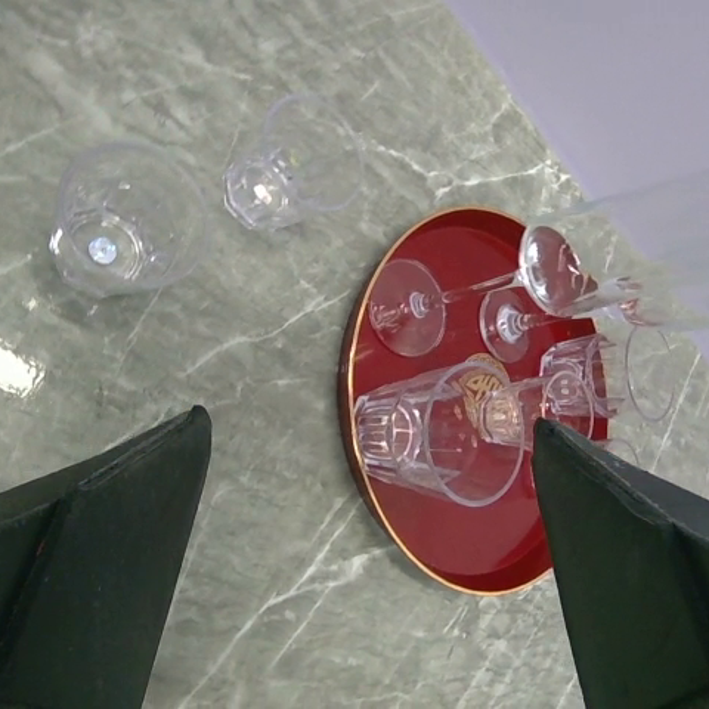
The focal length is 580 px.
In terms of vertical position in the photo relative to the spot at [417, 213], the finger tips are further down.
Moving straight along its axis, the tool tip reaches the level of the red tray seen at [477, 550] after 4 in.
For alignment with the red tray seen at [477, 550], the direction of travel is right.
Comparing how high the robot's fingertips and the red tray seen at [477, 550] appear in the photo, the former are higher.
